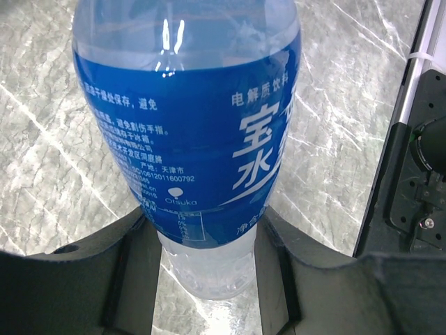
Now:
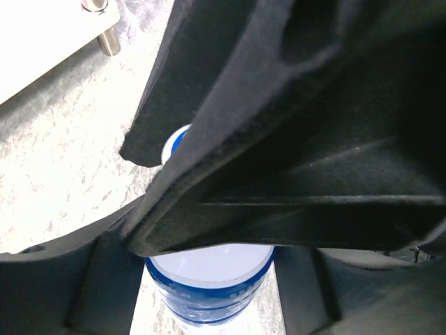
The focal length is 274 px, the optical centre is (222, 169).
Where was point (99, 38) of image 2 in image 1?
out of view
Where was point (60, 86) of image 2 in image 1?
out of view
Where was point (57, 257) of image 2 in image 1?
on the gripper
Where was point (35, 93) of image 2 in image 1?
out of view
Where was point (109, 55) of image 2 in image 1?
out of view
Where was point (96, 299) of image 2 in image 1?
on the gripper
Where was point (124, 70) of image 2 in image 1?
out of view
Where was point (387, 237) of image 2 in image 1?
moved
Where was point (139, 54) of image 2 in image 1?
out of view
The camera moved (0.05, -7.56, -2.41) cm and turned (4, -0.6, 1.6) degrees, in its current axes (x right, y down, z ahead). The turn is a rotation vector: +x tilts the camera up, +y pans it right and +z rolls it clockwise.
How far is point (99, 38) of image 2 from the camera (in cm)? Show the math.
In image 1: out of view, so can't triangulate
Depth by eye ≈ 32.2 cm
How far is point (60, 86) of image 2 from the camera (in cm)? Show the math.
In image 1: out of view, so can't triangulate
Depth by eye ≈ 32.4 cm
